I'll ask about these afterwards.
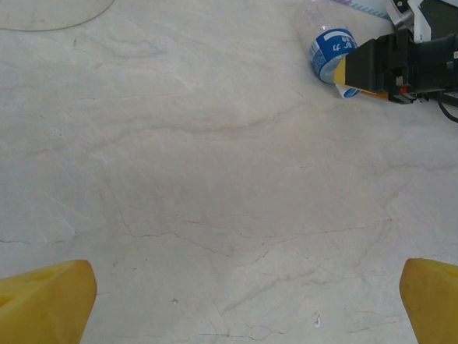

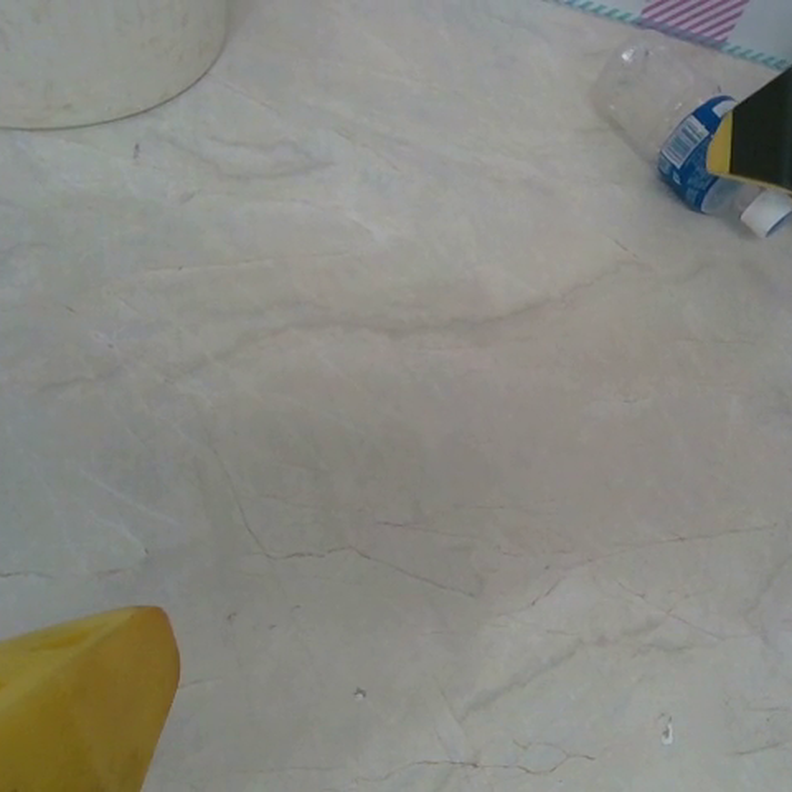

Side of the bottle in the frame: right.
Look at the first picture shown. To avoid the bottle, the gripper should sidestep left.
